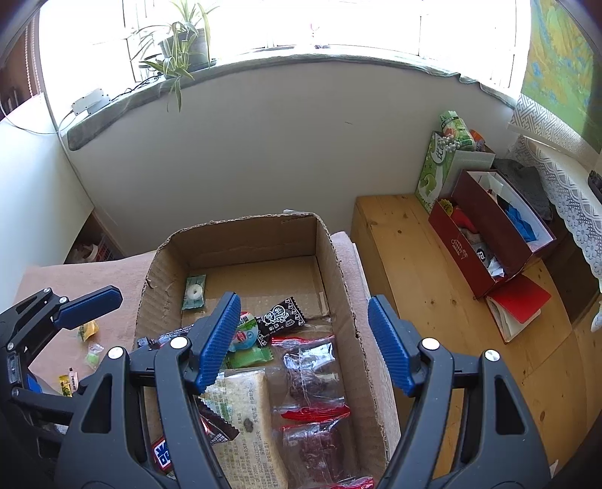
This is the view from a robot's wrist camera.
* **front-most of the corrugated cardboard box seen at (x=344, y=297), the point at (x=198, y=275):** the corrugated cardboard box seen at (x=344, y=297)
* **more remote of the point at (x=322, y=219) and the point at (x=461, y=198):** the point at (x=322, y=219)
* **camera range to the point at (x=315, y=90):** 468 millimeters
